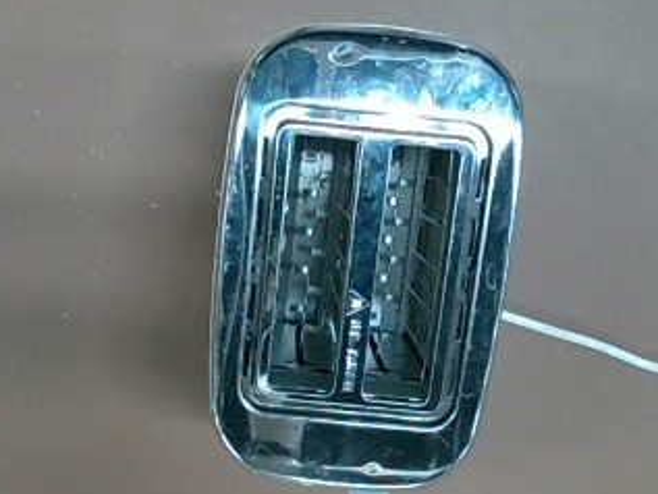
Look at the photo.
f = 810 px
The range from the camera to pixel (36, 135) is 582 millimetres.
The distance between the lens and pixel (19, 360) is 605 millimetres.
Pixel (482, 106) sits 409 millimetres from the camera.
Out of pixel (360, 189) and pixel (30, 13), the one further from the camera is pixel (30, 13).
The distance of pixel (403, 90) from pixel (582, 304) is about 288 millimetres.
